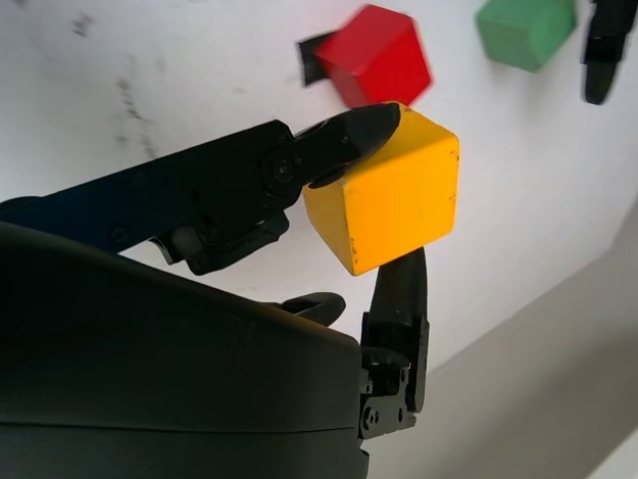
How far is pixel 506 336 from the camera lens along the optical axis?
2.596 feet

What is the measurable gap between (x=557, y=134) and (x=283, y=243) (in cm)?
36.7

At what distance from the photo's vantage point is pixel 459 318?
62.7cm

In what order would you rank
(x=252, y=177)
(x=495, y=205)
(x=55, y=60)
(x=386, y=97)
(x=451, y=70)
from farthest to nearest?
1. (x=495, y=205)
2. (x=451, y=70)
3. (x=386, y=97)
4. (x=55, y=60)
5. (x=252, y=177)

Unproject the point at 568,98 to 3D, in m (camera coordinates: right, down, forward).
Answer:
(0.280, -0.158, 0.441)

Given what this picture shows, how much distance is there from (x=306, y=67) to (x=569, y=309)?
35.64 inches

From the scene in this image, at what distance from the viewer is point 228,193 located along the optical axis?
85 millimetres

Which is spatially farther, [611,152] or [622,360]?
[622,360]

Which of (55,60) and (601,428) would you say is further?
(601,428)

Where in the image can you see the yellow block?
[385,203]

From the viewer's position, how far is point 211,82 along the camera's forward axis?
233 mm

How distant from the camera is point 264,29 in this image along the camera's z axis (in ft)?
0.76

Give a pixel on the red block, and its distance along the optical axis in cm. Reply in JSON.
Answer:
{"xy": [379, 53], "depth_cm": 22.2}

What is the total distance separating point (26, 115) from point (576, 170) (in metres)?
0.61

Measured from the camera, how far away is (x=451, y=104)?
348 mm

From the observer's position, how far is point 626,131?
0.57m

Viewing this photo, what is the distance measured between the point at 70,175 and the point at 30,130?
1.15 inches

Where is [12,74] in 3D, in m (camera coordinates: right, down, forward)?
(-0.141, -0.076, 0.186)

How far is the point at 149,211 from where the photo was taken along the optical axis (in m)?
0.08
